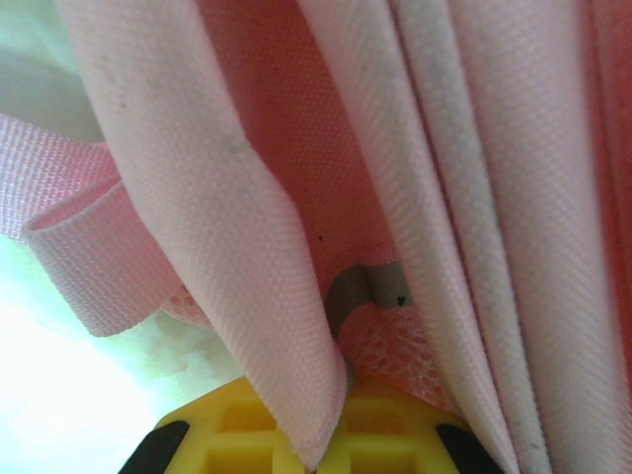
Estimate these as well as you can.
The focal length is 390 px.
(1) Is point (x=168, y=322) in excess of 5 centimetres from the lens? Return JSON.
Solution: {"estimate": true}
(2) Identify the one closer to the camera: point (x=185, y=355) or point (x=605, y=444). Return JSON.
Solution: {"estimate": "point (x=605, y=444)"}
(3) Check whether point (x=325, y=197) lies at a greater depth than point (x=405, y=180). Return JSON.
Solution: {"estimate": true}
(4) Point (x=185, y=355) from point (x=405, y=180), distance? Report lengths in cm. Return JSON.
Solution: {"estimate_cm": 9.2}
